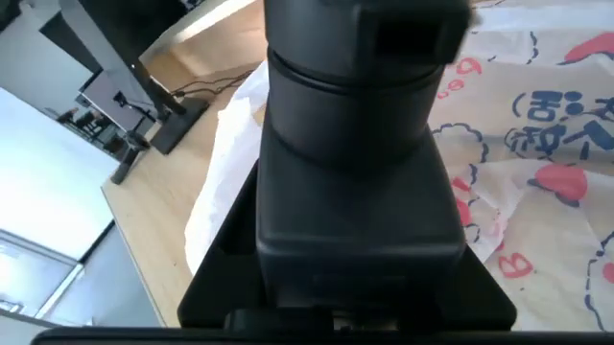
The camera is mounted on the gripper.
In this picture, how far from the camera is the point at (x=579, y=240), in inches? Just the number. 7.2
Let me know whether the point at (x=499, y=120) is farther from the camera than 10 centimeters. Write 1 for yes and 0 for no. 1
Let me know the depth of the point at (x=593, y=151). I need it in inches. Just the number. 7.7
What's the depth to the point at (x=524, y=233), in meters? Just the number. 0.200
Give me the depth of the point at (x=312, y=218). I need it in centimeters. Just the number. 6.5
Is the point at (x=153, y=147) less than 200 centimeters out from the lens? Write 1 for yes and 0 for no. 1
